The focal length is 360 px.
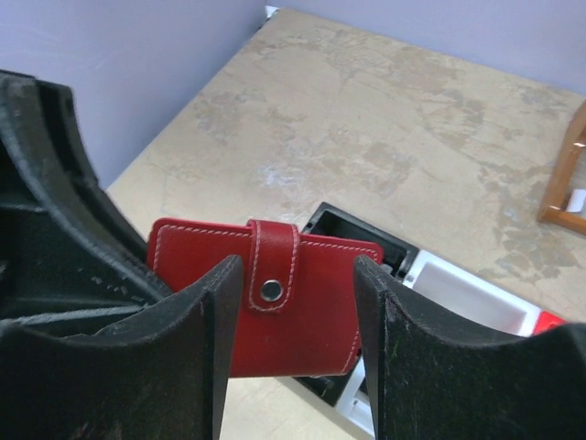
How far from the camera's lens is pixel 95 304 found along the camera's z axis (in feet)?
0.44

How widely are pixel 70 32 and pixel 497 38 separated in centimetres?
60.1

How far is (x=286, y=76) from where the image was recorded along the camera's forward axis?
24.61 inches

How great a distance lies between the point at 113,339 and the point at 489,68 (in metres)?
0.67

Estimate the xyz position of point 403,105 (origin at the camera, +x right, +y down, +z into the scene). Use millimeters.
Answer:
(163, -186, 561)

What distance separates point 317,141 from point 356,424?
1.255 feet

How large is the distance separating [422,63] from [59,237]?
61.7 cm

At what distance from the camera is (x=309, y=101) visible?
23.30 inches

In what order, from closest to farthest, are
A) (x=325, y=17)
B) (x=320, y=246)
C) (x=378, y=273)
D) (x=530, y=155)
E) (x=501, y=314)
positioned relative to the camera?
(x=378, y=273) → (x=320, y=246) → (x=501, y=314) → (x=530, y=155) → (x=325, y=17)

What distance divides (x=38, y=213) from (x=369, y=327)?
11.4 centimetres

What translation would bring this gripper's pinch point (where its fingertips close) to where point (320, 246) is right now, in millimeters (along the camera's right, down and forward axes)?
(11, -6, 12)

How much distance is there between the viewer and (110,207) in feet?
0.49

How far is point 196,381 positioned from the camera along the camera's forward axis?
0.282ft

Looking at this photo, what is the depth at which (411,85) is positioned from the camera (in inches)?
22.72

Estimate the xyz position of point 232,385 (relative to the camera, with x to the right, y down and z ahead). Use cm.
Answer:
(-7.7, 18.5, 41.4)

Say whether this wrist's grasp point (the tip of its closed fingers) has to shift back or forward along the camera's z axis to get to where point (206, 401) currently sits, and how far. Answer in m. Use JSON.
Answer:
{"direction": "back", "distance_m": 0.055}

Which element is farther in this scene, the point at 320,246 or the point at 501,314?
the point at 501,314

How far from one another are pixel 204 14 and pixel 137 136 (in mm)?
241

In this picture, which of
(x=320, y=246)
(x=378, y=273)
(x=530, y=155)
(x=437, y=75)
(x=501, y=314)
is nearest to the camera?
(x=378, y=273)

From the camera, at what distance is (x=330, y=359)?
0.18m

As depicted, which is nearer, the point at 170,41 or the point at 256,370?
the point at 256,370

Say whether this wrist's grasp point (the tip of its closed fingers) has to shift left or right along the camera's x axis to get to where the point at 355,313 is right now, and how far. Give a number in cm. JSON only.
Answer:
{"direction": "right", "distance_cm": 2.9}

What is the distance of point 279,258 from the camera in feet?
0.50

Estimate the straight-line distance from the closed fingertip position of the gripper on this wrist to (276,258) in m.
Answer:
0.009

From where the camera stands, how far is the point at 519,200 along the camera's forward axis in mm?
465

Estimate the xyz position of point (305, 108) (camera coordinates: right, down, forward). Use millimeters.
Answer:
(10, -189, 586)

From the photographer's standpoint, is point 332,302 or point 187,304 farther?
point 332,302
